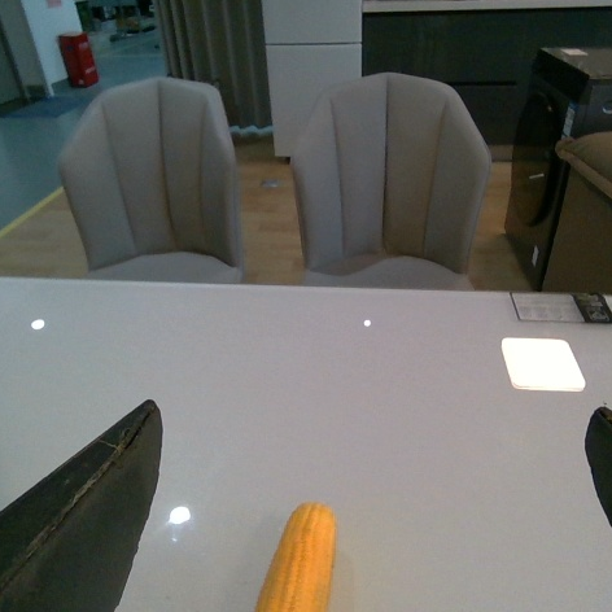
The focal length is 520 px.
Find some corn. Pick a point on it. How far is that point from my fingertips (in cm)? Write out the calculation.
Where the fingertips would meet: at (371, 423), depth ≈ 10.0 cm
Corn: at (301, 565), depth ≈ 36.8 cm
Ahead = object depth - fingertip depth = 36.8 - 10.0 = 26.8 cm
Right of the fingertips ≈ -2.9 cm
Down from the fingertips ≈ 16.3 cm
Total distance = √(ahead² + right² + down²) = √(26.8² + (-2.9)² + 16.3²) = 31.5 cm
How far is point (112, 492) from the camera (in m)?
0.079
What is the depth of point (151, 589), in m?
0.409
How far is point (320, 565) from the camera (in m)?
0.374
